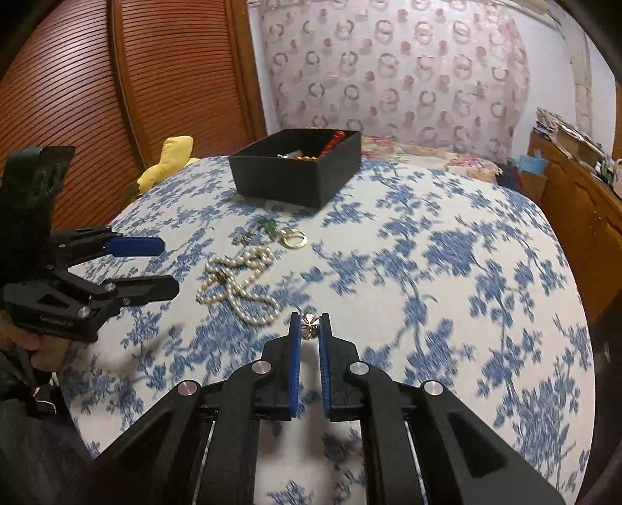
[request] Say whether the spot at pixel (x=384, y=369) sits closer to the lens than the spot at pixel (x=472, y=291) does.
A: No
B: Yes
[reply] B
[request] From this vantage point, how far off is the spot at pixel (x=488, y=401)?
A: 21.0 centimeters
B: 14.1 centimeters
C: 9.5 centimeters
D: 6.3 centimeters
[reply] C
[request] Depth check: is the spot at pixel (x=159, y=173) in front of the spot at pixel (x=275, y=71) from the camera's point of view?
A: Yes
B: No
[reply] A
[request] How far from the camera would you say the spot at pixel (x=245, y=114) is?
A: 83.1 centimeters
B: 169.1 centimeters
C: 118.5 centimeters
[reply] C
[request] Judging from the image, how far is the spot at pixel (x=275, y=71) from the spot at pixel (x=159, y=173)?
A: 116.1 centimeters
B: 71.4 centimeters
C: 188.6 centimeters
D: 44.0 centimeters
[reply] C
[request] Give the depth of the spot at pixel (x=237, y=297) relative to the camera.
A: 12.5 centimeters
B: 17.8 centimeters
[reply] B
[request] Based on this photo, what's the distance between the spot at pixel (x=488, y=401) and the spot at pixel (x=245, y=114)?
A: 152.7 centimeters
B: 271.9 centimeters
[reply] A
